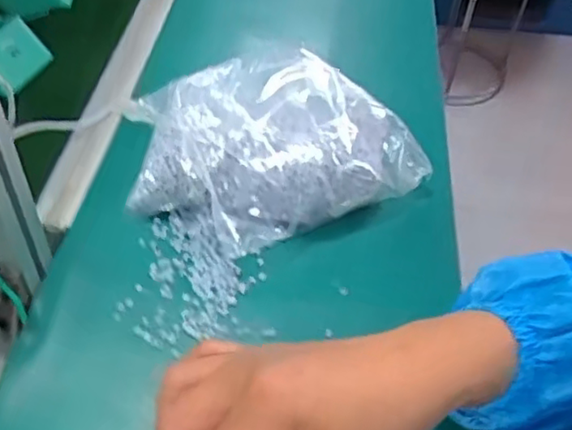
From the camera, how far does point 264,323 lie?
0.440 meters

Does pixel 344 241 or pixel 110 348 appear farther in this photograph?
pixel 344 241

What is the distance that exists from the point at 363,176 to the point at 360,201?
20 millimetres

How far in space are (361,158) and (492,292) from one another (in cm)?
20.9

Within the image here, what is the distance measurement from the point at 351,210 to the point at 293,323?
117mm

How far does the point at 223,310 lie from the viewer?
1.462ft

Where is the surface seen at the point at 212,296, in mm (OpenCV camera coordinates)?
(-54, 59, 454)

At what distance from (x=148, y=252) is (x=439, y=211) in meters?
0.242

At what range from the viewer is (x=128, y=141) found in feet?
1.778

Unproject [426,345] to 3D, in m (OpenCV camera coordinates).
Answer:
(0.064, 0.061, 0.296)

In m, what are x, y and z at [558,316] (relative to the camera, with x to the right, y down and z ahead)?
(0.129, 0.050, 0.310)

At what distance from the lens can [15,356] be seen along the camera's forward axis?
0.412 m

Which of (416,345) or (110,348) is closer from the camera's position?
(416,345)

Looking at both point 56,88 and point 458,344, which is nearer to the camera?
point 458,344

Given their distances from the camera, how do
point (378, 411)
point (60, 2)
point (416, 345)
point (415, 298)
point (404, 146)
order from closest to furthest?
point (378, 411), point (416, 345), point (415, 298), point (404, 146), point (60, 2)

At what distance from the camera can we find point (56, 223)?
0.527 meters

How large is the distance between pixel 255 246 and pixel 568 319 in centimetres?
23.6

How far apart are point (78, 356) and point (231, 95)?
0.827ft

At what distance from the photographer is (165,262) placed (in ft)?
1.557

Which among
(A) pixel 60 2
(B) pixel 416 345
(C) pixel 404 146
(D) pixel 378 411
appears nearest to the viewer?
(D) pixel 378 411

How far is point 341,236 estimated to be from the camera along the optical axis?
507mm

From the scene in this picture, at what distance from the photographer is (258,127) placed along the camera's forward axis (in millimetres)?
522

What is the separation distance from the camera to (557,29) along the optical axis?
2218 millimetres
